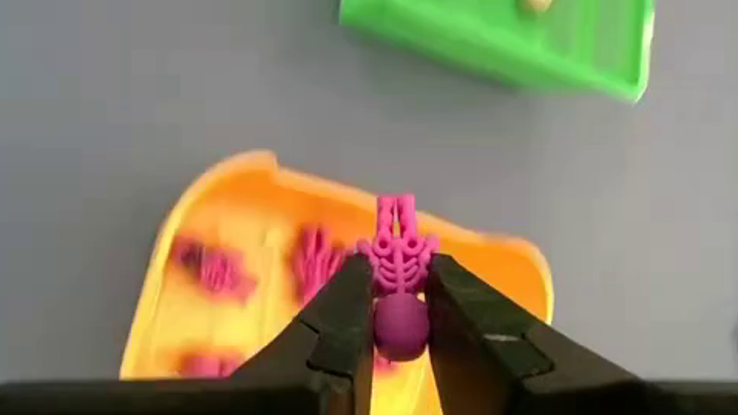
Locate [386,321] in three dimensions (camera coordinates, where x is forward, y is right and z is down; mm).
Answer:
(96, 3, 22)

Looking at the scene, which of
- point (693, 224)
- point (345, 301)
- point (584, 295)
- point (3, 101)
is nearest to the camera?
point (345, 301)

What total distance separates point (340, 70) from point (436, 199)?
0.08 metres

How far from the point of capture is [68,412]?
34mm

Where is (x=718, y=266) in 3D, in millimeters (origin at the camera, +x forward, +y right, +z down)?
(399, 272, 46)

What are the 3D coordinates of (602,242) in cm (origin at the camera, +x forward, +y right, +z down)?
(32.0, 14.6, 2.2)

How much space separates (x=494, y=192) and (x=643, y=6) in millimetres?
112

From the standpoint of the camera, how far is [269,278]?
0.20 metres

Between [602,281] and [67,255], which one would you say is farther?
[602,281]

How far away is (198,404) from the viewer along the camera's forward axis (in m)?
0.03

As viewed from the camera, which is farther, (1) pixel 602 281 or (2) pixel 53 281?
(1) pixel 602 281

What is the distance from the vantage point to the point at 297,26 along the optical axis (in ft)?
0.68

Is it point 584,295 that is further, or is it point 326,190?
point 584,295

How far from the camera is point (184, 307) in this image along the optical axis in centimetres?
18.0

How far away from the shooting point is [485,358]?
72mm

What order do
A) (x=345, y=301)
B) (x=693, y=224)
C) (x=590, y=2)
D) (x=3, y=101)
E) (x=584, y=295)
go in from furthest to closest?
(x=693, y=224)
(x=584, y=295)
(x=590, y=2)
(x=3, y=101)
(x=345, y=301)

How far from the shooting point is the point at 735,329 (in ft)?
1.37

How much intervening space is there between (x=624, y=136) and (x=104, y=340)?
1.037 feet

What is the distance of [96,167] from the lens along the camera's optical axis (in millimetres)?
169

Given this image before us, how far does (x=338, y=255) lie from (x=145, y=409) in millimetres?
171

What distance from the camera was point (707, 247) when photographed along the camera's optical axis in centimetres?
39.0

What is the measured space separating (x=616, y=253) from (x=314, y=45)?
23.8 cm

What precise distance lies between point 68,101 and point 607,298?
31.3 centimetres
